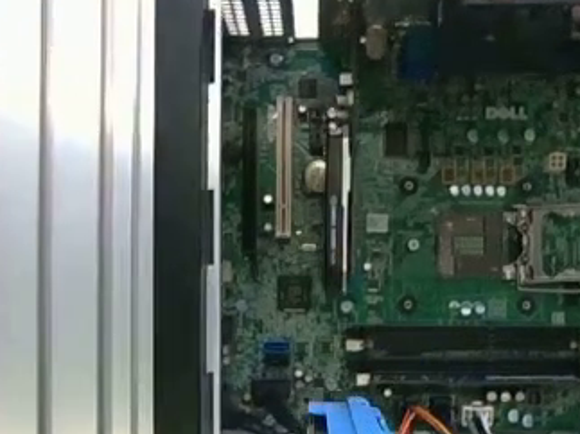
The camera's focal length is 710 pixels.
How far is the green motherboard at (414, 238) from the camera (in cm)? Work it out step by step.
Real size ≈ 21.0 cm
Endpoints: (398, 414), (430, 82)
Size in pixels = √((430 − 398)² + (414 − 82)²) = 334 px
Distance from the camera = focal length × real size ÷ size in pixels = 710 × 21.0 ÷ 334 = 44.6 cm
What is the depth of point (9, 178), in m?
0.47
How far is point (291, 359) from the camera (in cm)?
44.9
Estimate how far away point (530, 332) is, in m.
0.45
